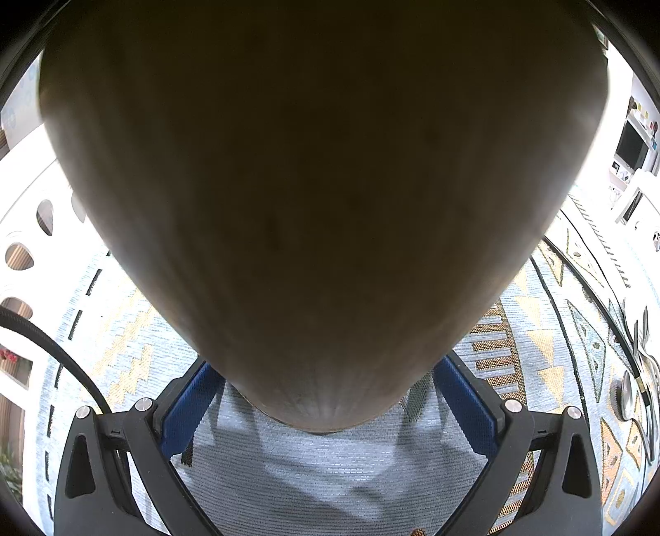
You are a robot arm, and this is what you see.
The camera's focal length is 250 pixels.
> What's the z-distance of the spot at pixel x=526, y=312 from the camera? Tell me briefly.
The spot at pixel x=526, y=312 lies at roughly 10.6 cm from the camera.
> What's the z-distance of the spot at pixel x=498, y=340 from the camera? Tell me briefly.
The spot at pixel x=498, y=340 lies at roughly 9.8 cm from the camera.
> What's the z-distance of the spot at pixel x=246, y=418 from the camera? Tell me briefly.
The spot at pixel x=246, y=418 lies at roughly 9.0 cm from the camera.
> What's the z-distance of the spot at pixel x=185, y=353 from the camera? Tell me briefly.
The spot at pixel x=185, y=353 lies at roughly 10.3 cm from the camera.
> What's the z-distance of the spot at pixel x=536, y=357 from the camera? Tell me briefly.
The spot at pixel x=536, y=357 lies at roughly 9.0 cm from the camera.
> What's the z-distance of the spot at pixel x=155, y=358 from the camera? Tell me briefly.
The spot at pixel x=155, y=358 lies at roughly 9.9 cm from the camera.
